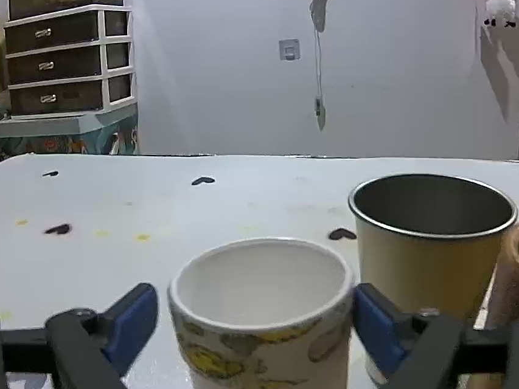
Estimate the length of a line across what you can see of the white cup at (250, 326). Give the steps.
Actual size ~ 5.1 cm
Edges: (174, 326), (350, 326)
Apparent size = 350 - 174 = 176 px
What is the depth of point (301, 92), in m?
1.201
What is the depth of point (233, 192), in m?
0.522
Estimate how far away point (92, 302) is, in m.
0.311
